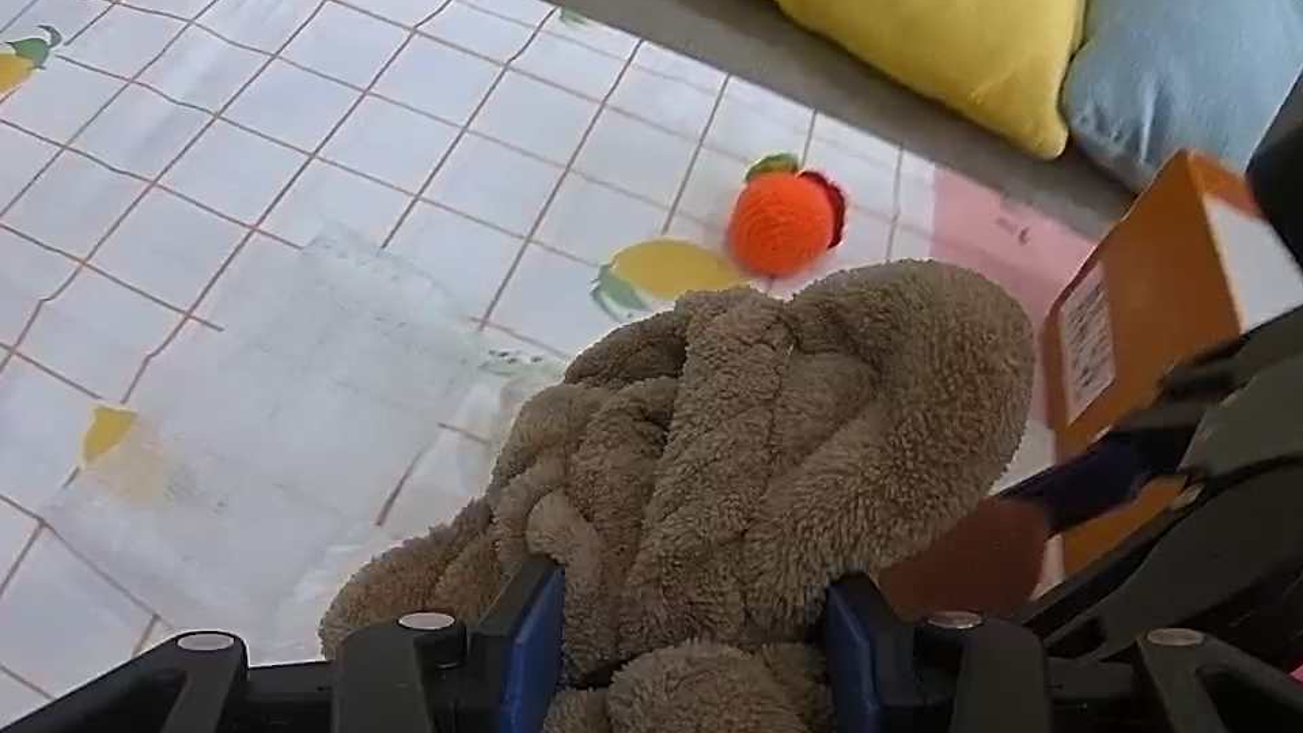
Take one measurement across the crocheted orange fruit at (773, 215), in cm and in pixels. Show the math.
Physical span ≈ 4.2 cm
Endpoints: (739, 193), (827, 250)
Apparent span = √((827 - 739)² + (250 - 193)²) = 105 px
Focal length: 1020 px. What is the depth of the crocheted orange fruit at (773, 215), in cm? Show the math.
Depth = focal length × physical span / apparent span = 1020 × 4.2 / 105 = 40.8 cm
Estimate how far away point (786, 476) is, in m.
0.14
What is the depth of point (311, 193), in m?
0.37
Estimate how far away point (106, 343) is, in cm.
30.2
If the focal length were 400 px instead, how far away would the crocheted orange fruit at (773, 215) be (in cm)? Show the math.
Depth = focal length × physical span / apparent span = 400 × 4.2 / 105 = 16.0 cm
